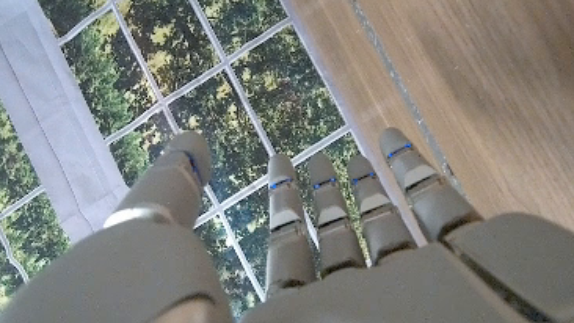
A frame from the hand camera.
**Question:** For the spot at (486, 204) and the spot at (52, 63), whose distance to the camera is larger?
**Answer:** spot at (52, 63)

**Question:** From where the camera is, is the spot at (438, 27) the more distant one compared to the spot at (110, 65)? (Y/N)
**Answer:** N

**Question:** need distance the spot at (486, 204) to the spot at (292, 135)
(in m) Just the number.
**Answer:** 0.388

